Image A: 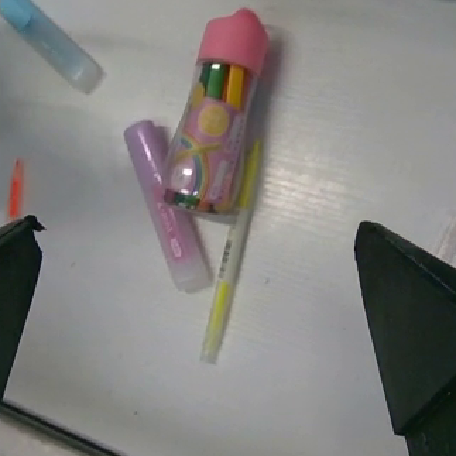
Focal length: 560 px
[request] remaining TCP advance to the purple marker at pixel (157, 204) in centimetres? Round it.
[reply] 13 centimetres.
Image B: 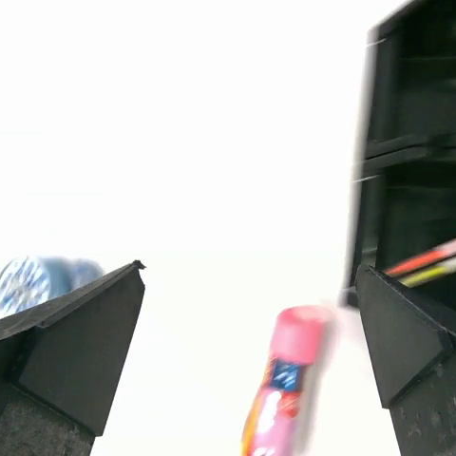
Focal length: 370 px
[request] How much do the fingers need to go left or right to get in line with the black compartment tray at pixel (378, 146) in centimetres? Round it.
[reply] Right by 10 centimetres.
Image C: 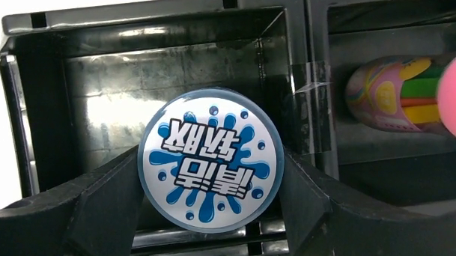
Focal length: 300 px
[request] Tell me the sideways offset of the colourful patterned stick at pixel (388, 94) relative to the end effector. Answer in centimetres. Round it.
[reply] Right by 10 centimetres.
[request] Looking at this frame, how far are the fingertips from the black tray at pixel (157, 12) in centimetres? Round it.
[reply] 7 centimetres.
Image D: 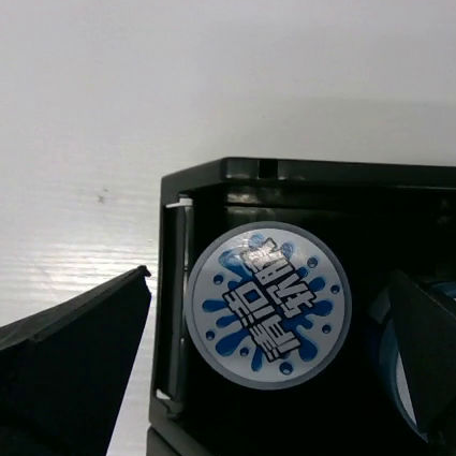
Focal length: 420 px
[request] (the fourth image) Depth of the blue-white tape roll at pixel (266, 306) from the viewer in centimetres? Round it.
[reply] 16 centimetres.
